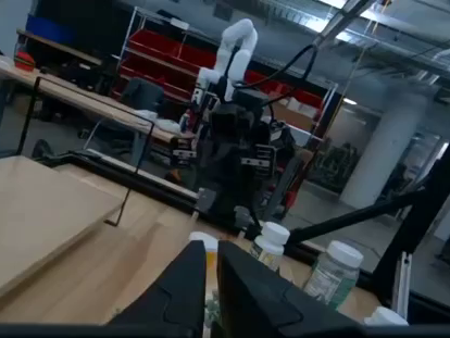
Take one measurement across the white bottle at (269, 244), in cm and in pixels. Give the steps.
Real size ~ 4.7 cm
Edges: (256, 238), (283, 251)
Size in the image = sqrt((283 - 256)**2 + (251 - 238)**2) = 30 px
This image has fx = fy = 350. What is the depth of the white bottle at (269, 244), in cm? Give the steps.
Distance from the camera = focal length * real size / size in the image = 350 * 4.7 / 30 = 54.8 cm
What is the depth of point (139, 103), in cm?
325.2
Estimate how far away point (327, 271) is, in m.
0.532
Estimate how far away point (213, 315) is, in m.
0.349
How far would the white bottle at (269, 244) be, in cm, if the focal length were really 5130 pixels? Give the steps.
Distance from the camera = focal length * real size / size in the image = 5130 * 4.7 / 30 = 803.7 cm
